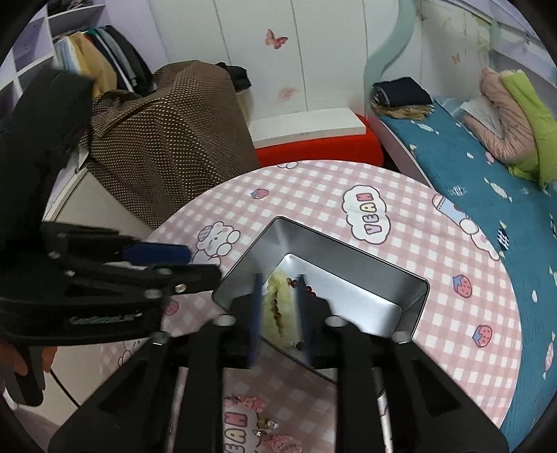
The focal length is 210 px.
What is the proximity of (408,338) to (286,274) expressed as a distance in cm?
17.0

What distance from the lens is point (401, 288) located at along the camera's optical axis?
6.05 inches

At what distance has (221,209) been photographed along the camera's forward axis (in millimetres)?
313

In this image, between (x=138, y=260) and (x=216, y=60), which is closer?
(x=138, y=260)

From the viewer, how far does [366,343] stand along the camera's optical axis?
2.56 inches

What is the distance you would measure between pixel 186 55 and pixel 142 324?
1370 millimetres

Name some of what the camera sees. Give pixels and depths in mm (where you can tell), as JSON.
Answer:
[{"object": "bracelets", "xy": [279, 307]}, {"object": "tin", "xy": [348, 258], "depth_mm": 174}]

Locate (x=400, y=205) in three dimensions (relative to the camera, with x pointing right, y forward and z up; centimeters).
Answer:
(16.4, 25.2, 2.9)

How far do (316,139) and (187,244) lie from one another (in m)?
0.932

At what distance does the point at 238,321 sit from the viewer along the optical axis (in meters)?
0.082

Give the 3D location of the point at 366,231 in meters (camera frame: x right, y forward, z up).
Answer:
(0.106, 0.241, -0.005)

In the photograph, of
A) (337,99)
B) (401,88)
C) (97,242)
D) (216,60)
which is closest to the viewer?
(97,242)

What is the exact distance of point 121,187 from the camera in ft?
2.272

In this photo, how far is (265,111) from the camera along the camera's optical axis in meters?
1.193

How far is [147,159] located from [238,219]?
0.509 meters

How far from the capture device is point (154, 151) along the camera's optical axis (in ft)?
1.813

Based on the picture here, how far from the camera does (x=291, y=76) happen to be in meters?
1.017

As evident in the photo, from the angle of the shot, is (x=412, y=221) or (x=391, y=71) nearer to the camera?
(x=412, y=221)
